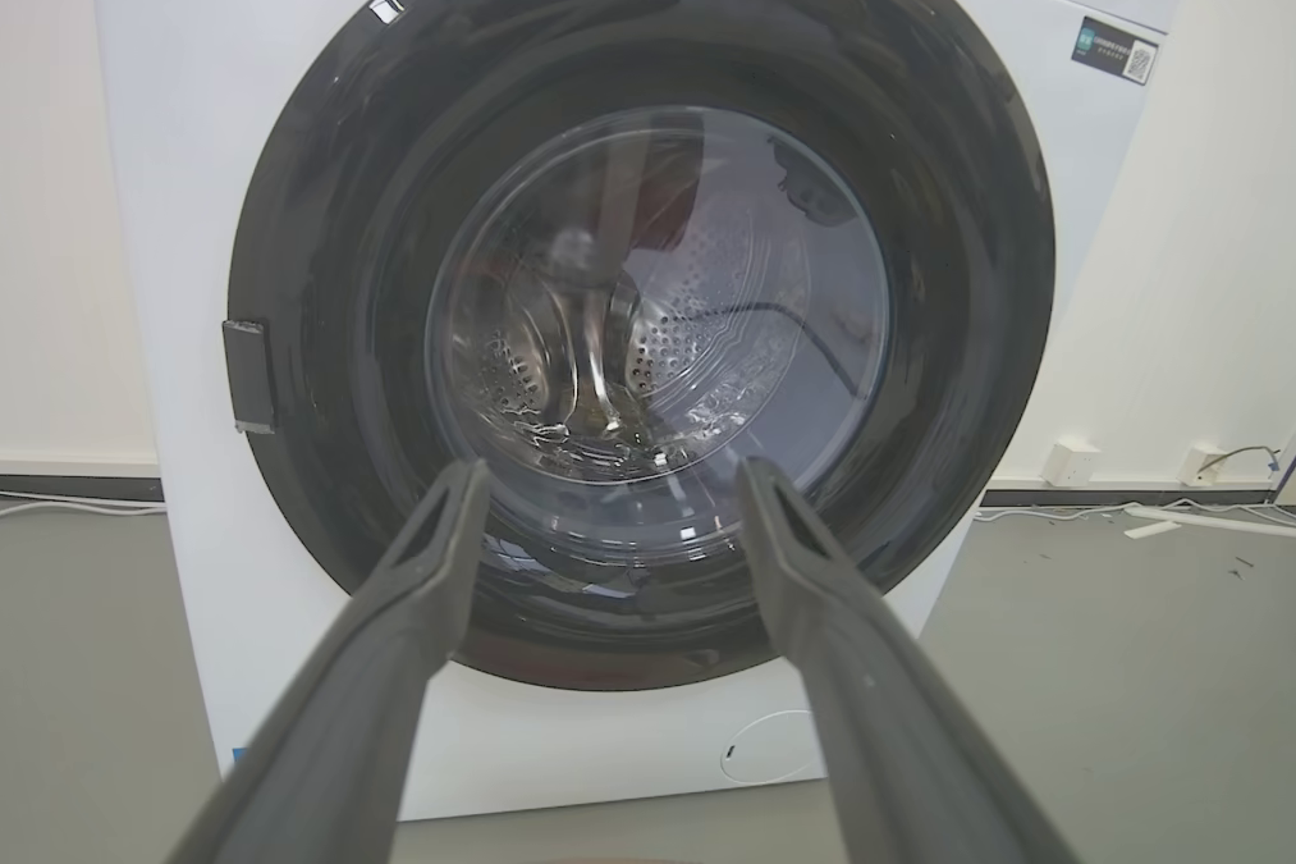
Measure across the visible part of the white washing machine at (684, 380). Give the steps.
Actual size ≈ 52.6 cm
Edges: (150, 380), (1031, 380)
Apparent size = 1031 - 150 = 881 px
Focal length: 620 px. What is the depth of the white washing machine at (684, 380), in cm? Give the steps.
Distance from the camera = focal length * actual size / apparent size = 620 * 52.6 / 881 = 37.0 cm
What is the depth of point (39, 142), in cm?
77.2
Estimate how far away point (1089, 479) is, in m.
1.12
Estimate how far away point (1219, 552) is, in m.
1.04
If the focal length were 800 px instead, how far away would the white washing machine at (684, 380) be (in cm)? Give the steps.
Distance from the camera = focal length * actual size / apparent size = 800 * 52.6 / 881 = 47.8 cm
